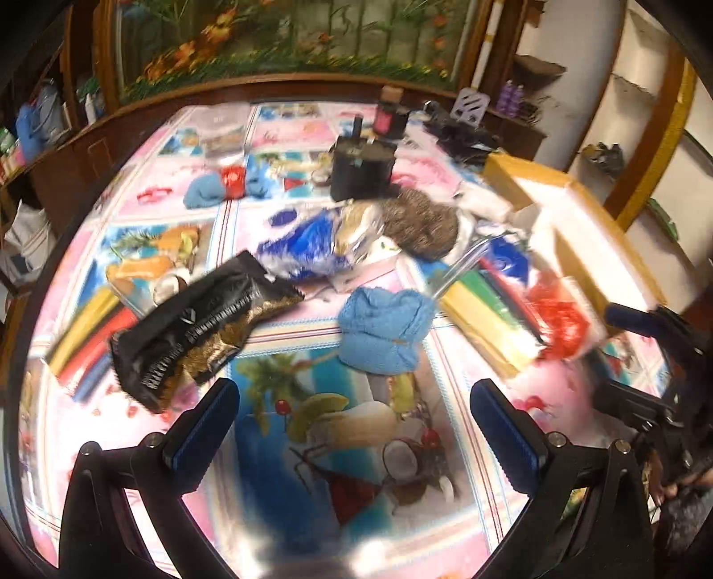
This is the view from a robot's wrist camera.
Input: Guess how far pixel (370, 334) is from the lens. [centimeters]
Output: 14.9
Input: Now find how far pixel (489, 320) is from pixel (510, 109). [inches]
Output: 63.6
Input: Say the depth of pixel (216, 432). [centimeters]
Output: 8.3
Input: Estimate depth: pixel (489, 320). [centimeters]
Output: 17.2
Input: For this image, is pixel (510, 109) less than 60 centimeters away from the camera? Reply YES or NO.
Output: NO
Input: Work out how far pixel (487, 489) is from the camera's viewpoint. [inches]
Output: 4.9
